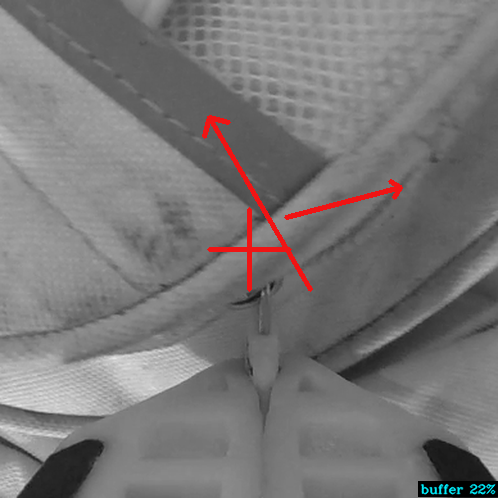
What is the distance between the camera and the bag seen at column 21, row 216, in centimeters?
7.7 cm

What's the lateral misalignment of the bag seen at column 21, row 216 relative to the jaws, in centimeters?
left by 3.8 cm

